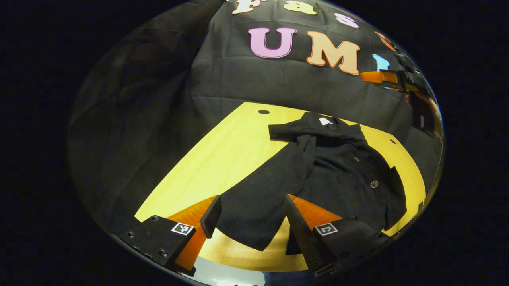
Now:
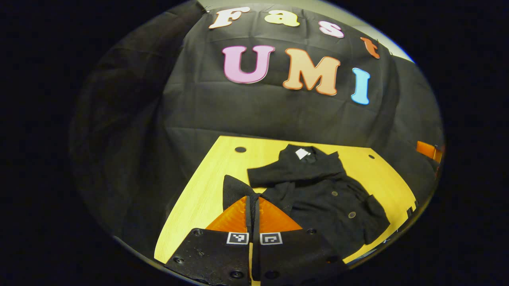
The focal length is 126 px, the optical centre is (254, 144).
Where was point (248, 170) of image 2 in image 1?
[269, 125]
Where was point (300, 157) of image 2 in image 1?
[323, 123]
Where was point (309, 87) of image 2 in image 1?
[332, 64]
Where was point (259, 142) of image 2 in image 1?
[282, 108]
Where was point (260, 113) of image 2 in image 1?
[285, 84]
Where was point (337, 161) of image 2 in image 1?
[359, 132]
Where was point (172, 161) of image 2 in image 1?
[195, 130]
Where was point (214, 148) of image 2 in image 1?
[237, 110]
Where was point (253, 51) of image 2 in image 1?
[277, 32]
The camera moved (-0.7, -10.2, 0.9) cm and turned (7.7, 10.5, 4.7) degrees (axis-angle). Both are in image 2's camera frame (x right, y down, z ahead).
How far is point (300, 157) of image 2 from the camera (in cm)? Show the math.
Match in image 1: (323, 123)
Lens distortion: too large to triangulate
Depth by eye ≈ 48.4 cm
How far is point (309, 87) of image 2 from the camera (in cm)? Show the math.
Match in image 1: (332, 64)
Lens distortion: too large to triangulate
Depth by eye ≈ 57.4 cm
